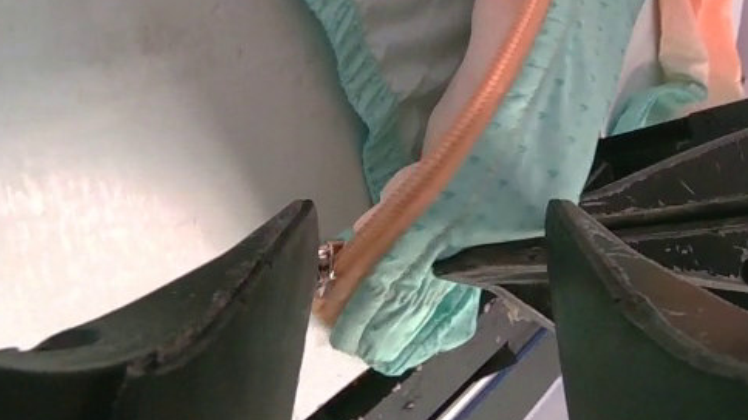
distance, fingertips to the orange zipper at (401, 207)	9 millimeters
